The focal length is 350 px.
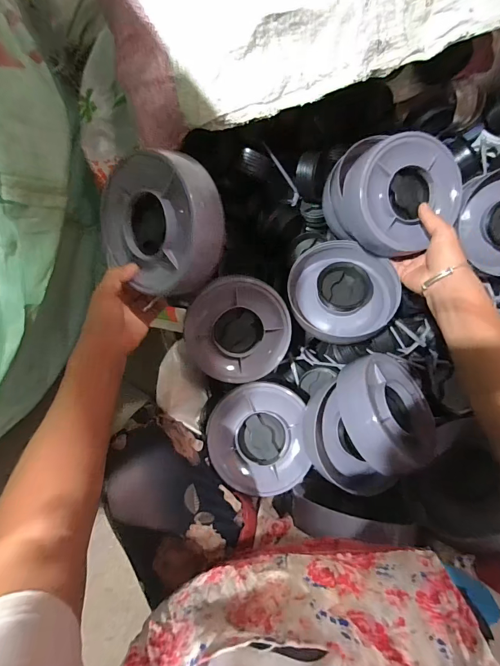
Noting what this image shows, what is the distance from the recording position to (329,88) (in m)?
0.44

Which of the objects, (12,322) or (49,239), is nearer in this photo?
(12,322)

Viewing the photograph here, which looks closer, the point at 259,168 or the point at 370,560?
the point at 370,560

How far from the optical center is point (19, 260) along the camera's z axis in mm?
376

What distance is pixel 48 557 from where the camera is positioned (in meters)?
0.28

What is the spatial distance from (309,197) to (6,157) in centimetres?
39.4

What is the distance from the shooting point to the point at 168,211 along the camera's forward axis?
1.198 feet

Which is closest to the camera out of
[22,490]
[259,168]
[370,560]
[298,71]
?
[370,560]

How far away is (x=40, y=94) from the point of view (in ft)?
1.38

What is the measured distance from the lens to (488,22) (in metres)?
0.40

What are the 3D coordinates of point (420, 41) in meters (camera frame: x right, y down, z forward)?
(0.211, -0.362, 0.429)

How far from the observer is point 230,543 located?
1.280ft

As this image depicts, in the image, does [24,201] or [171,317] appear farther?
[171,317]

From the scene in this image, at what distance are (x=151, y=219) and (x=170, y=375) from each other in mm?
228

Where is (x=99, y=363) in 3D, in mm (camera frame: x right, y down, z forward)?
(-164, 33, 377)

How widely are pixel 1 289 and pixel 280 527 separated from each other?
40.1 centimetres

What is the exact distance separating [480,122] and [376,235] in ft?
1.15

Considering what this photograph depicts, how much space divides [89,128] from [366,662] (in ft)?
2.41

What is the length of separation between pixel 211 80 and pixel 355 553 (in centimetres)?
52.4

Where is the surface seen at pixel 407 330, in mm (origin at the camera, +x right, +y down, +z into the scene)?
(251, -4, 551)

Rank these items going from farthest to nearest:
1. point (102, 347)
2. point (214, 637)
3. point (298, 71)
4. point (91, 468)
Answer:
point (298, 71) → point (102, 347) → point (91, 468) → point (214, 637)

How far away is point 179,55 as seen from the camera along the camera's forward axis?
1.447ft

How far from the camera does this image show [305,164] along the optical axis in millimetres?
529
